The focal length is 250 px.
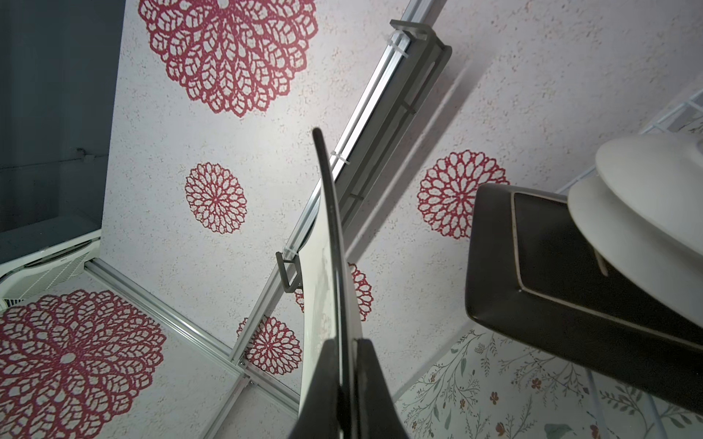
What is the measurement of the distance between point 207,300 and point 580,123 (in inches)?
37.11

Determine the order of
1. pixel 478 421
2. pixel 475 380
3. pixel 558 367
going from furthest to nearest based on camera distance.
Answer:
pixel 475 380 → pixel 478 421 → pixel 558 367

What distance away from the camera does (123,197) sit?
66.1 centimetres

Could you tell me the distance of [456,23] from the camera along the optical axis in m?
0.406

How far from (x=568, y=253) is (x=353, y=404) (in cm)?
25.2

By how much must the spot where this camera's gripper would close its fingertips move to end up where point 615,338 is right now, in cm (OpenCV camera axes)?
(19.2, 3.3, 8.2)

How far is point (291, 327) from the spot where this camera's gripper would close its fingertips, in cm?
66.0

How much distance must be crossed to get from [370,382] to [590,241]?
0.722ft

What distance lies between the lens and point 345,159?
0.477 metres

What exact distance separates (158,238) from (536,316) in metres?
0.834

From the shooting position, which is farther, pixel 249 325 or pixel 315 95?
pixel 249 325

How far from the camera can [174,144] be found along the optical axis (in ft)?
1.896

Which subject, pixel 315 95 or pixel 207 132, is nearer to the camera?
pixel 315 95

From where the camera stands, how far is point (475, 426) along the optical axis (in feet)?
1.270

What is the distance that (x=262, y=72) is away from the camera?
48.8 centimetres

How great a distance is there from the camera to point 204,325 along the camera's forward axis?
2.479 ft

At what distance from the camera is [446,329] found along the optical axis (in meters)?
0.584

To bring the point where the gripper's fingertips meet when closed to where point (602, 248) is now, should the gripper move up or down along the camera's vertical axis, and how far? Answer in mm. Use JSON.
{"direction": "up", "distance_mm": 26}

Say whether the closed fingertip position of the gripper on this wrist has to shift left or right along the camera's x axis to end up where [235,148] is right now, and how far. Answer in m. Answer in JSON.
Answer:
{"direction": "left", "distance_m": 0.254}

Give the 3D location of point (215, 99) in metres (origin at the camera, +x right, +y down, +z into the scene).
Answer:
(-0.286, -0.229, 0.525)

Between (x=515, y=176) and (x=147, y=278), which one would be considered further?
(x=147, y=278)

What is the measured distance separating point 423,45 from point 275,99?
0.307 metres

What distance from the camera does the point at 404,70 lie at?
0.387 metres

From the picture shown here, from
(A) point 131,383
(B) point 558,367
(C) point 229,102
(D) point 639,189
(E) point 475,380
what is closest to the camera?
(D) point 639,189

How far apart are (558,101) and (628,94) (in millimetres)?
96

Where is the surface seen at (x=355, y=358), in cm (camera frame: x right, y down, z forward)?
(0.2, 4.8, 8.7)

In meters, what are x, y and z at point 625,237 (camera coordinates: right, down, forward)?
(0.205, 0.017, 0.182)
